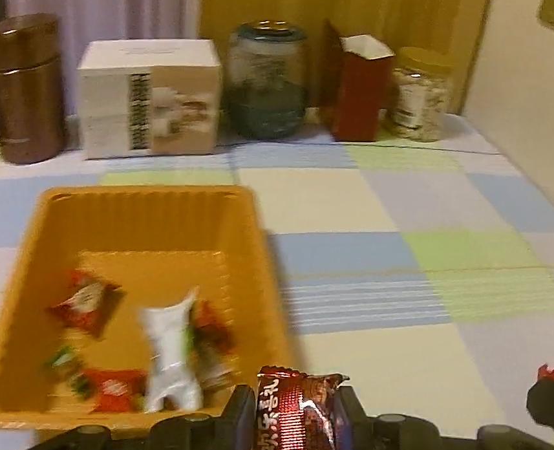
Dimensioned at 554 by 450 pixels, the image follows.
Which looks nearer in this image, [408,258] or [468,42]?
[408,258]

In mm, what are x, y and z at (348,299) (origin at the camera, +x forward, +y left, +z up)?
(452, -68, -70)

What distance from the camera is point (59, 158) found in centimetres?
62.5

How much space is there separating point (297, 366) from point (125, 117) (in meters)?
0.40

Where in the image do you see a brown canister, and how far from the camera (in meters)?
(25, 86), 0.555 meters

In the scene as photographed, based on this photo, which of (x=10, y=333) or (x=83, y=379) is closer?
(x=10, y=333)

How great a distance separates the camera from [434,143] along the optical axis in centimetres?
76.0

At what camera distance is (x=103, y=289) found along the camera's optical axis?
1.321ft

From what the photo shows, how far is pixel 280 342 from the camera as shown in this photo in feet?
1.06

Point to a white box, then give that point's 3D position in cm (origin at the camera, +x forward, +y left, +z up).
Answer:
(151, 96), at (59.3, 16.1, 16.8)

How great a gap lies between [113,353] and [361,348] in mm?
211

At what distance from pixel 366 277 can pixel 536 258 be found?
23.7cm

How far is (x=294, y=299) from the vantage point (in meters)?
0.45

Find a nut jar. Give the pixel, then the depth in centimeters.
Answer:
(419,92), 71.5 centimeters

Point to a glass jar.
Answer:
(267,79)

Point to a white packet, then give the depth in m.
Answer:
(170, 352), 0.328 m

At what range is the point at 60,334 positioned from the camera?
1.239ft

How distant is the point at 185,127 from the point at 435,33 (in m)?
0.48

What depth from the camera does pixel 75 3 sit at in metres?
1.35

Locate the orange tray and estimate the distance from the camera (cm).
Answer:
[145, 202], 46.2 cm

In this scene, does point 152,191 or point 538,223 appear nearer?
point 152,191

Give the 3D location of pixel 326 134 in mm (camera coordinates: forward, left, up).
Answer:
(741, -76, 141)

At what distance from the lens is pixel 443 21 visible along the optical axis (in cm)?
76.9
